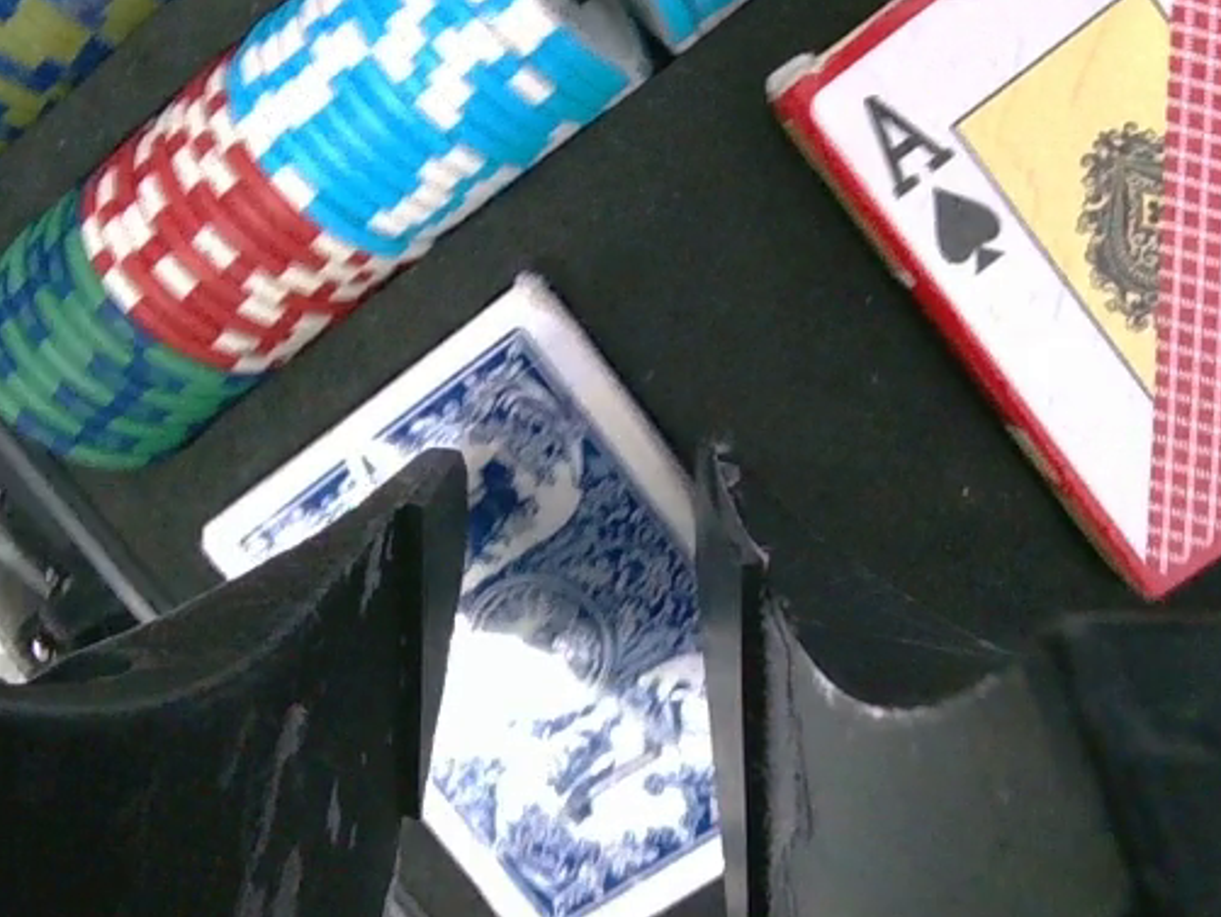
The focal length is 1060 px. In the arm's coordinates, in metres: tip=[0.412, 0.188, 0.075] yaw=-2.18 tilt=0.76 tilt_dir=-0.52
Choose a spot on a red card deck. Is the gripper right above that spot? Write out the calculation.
Red card deck: pixel (1120, 154)
Going straight down, the gripper lands at: (582, 470)
Error right in the image ~ 0.073 m
Error up in the image ~ 0.044 m
Image right, in the arm's axes = (cos(yaw), sin(yaw)) = (cos(-2.18), sin(-2.18)) = (-0.572, -0.820)
Image up, in the arm's axes = (-sin(yaw), cos(yaw)) = (0.820, -0.572)
Move = error right * image right + error up * image up = 0.073 * (-0.572, -0.820) + 0.044 * (0.820, -0.572) = (-0.006, -0.085) m
Goal = tip + move = (0.412, 0.188) + (-0.006, -0.085) = (0.406, 0.103) m
Distance to move = sqrt((-0.006)**2 + (-0.085)**2) = 0.085 m
Lined up (within 0.02 m)? 0.085 >= 0.02, so no
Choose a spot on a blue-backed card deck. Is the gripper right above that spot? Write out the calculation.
Blue-backed card deck: pixel (567, 808)
Going straight down, the gripper lands at: (582, 470)
Error right in the image ~ -0.002 m
Error up in the image ~ -0.054 m
Image right, in the arm's axes = (cos(yaw), sin(yaw)) = (cos(-2.18), sin(-2.18)) = (-0.572, -0.820)
Image up, in the arm's axes = (-sin(yaw), cos(yaw)) = (0.820, -0.572)
Move = error right * image right + error up * image up = -0.002 * (-0.572, -0.820) + (-0.054) * (0.820, -0.572) = (-0.043, 0.033) m
Goal = tip + move = (0.412, 0.188) + (-0.043, 0.033) = (0.369, 0.221) m
Distance to move = sqrt((-0.043)**2 + 0.033**2) = 0.054 m
Lined up (within 0.02 m)? 0.054 >= 0.02, so no
